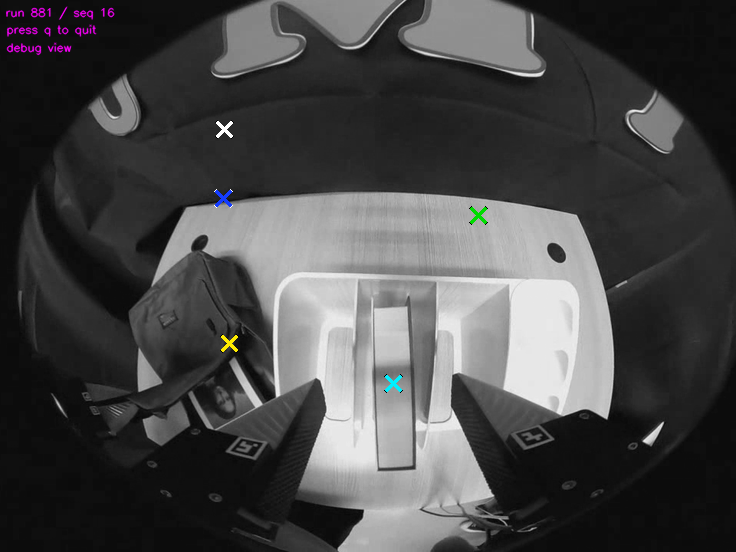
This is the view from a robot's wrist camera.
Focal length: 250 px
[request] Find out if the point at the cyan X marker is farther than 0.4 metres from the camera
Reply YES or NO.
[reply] NO
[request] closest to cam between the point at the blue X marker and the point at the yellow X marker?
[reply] The point at the yellow X marker
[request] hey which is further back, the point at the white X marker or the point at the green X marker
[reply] The point at the green X marker
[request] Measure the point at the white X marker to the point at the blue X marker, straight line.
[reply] About 0.267 metres
